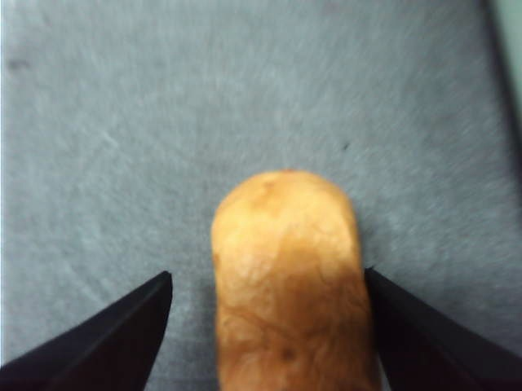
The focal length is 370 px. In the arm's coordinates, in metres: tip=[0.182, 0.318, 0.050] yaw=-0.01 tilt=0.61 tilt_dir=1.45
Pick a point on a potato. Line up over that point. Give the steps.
Potato: at (294, 314)
Spot straight below the gripper: (270, 282)
Gap right in the image: about 0.004 m
Gap up in the image: about -0.008 m
Image right, in the arm's axes = (cos(yaw), sin(yaw)) = (cos(-0.01), sin(-0.01)) = (1.000, -0.010)
Image up, in the arm's axes = (-sin(yaw), cos(yaw)) = (0.010, 1.000)
Move = gap right * image right + gap up * image up = 0.004 * (1.000, -0.010) + (-0.008) * (0.010, 1.000) = (0.004, -0.008) m
Target = tip + move = (0.182, 0.318) + (0.004, -0.008) = (0.186, 0.310) m
Distance to move = sqrt(0.004^2 + (-0.008)^2) = 0.009 m
Lined up already (within 0.02 m)? 0.009 < 0.02, so yes
